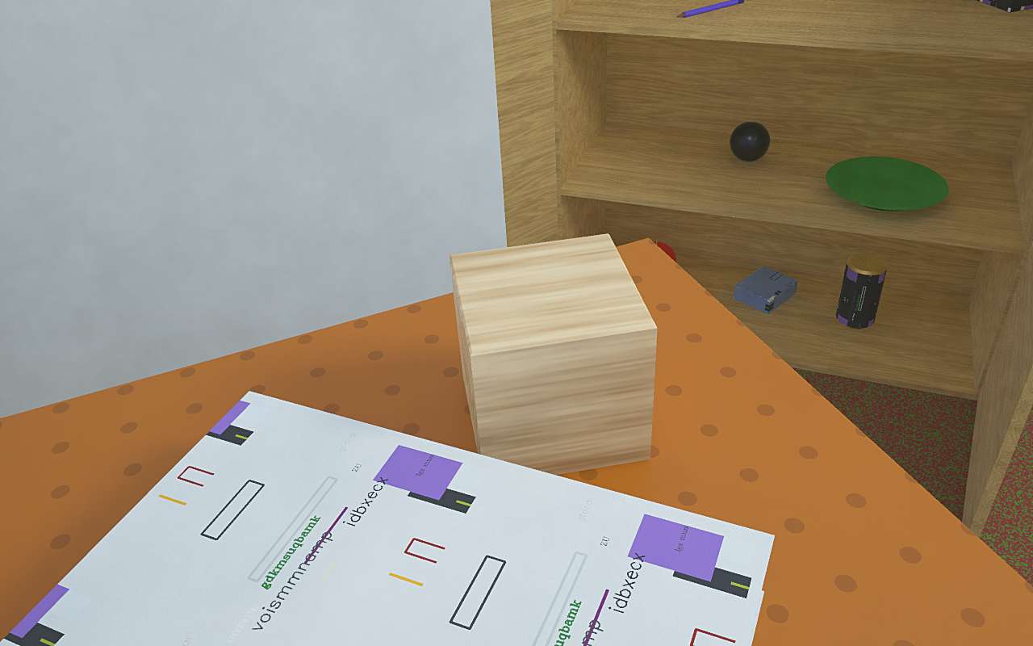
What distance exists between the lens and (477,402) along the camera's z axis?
0.29 m

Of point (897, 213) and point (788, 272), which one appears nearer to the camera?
point (897, 213)

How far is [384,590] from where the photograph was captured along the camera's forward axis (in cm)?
24.5

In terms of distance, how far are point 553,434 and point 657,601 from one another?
0.255ft

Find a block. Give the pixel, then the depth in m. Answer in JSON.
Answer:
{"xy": [555, 354], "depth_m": 0.280}

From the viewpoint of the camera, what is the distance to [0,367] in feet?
1.94

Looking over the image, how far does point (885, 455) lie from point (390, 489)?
176 millimetres

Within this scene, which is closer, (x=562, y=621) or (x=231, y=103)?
(x=562, y=621)

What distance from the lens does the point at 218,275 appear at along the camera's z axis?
61.7cm

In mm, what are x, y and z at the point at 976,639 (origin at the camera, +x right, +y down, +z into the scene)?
(133, 91, 253)

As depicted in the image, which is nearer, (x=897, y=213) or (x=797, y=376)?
(x=797, y=376)

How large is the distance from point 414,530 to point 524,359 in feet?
0.21

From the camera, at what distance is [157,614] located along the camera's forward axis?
0.795 ft

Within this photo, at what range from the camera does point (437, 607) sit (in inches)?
9.42

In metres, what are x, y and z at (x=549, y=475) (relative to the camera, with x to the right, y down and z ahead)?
(0.011, 0.048, 0.277)

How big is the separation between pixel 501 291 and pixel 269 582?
0.12 meters

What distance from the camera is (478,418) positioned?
290mm

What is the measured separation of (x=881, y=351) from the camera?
4.907ft
